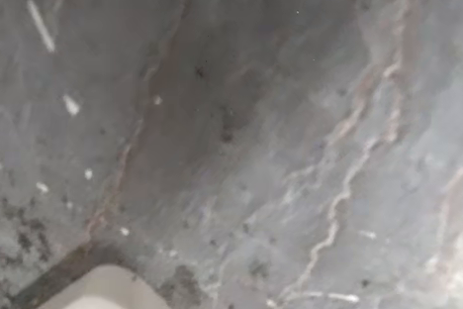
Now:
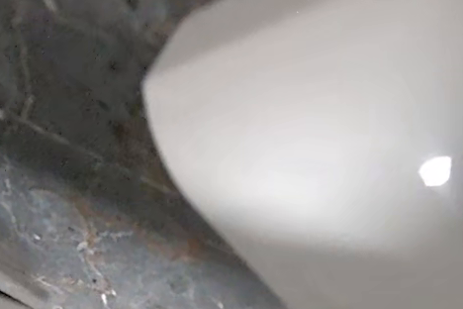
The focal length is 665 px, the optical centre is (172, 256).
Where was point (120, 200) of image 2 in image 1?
out of view
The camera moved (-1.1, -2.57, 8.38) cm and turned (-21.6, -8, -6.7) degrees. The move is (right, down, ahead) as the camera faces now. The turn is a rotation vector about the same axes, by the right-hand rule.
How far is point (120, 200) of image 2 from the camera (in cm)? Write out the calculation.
Same point in image 1: out of view, so can't triangulate
Depth ≈ 11.2 cm
